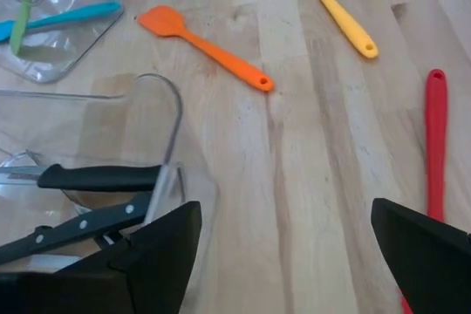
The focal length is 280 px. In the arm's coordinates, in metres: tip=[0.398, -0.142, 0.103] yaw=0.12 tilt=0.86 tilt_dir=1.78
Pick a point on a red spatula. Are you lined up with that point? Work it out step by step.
Red spatula: pixel (436, 84)
Going straight down, the gripper lands at: (288, 255)
Error right in the image ≈ 0.129 m
Error up in the image ≈ 0.129 m
Image right, in the arm's axes = (cos(yaw), sin(yaw)) = (cos(0.12), sin(0.12)) = (0.993, 0.120)
Image up, in the arm's axes = (-sin(yaw), cos(yaw)) = (-0.120, 0.993)
Move = error right × image right + error up × image up = 0.129 × (0.993, 0.120) + 0.129 × (-0.120, 0.993) = (0.113, 0.144) m
Target = tip + move = (0.398, -0.142) + (0.113, 0.144) = (0.511, 0.002) m
Length of the move = √(0.113² + 0.144²) = 0.183 m
Lined up (within 0.02 m)? 0.183 ≥ 0.02, so no
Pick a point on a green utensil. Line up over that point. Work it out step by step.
Green utensil: pixel (20, 25)
Going straight down, the gripper lands at: (288, 255)
Error right in the image ≈ -0.328 m
Error up in the image ≈ 0.292 m
Image right, in the arm's axes = (cos(yaw), sin(yaw)) = (cos(0.12), sin(0.12)) = (0.993, 0.120)
Image up, in the arm's axes = (-sin(yaw), cos(yaw)) = (-0.120, 0.993)
Move = error right × image right + error up × image up = -0.328 × (0.993, 0.120) + 0.292 × (-0.120, 0.993) = (-0.361, 0.251) m
Target = tip + move = (0.398, -0.142) + (-0.361, 0.251) = (0.037, 0.109) m
Length of the move = √((-0.361)² + 0.251²) = 0.440 m
Lined up already (within 0.02 m)? 0.440 ≥ 0.02, so no
